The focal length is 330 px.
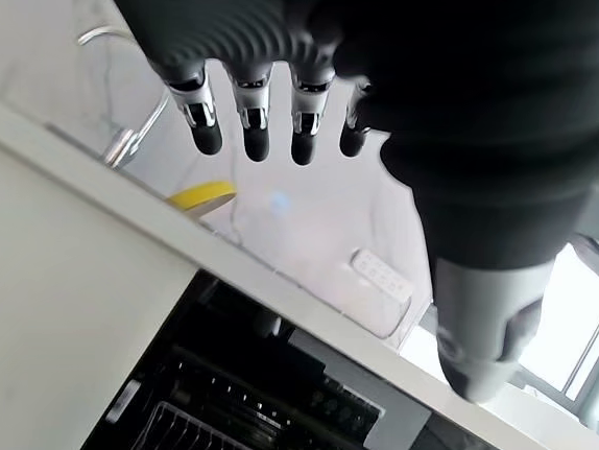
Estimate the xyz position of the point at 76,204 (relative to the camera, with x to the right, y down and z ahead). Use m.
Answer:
(-0.239, -0.022, 0.356)

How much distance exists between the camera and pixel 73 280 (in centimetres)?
36.3

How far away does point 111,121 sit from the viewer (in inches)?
34.31

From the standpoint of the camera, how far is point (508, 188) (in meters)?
0.046

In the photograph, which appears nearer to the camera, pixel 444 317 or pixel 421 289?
pixel 444 317

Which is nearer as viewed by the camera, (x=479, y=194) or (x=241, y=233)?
(x=479, y=194)

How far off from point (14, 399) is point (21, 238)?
6.87 inches

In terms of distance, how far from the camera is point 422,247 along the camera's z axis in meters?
0.995

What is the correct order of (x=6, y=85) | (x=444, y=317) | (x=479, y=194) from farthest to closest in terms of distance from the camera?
1. (x=6, y=85)
2. (x=444, y=317)
3. (x=479, y=194)

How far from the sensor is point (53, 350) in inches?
13.89

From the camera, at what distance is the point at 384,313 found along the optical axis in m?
0.960

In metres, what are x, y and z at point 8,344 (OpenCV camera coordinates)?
(-0.314, 0.129, 0.346)

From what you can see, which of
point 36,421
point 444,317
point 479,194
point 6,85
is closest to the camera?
point 479,194

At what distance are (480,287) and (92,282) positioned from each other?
408 millimetres

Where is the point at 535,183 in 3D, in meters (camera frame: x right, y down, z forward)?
(0.032, -0.006, 0.045)

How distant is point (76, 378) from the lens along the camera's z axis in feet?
1.163

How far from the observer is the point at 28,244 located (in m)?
0.358

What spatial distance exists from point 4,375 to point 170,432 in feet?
0.618

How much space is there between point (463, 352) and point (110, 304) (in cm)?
39.0

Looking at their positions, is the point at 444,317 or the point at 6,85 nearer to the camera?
the point at 444,317

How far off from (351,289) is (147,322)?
0.669 meters

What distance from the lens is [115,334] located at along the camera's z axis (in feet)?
1.195

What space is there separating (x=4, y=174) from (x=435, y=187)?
452 mm
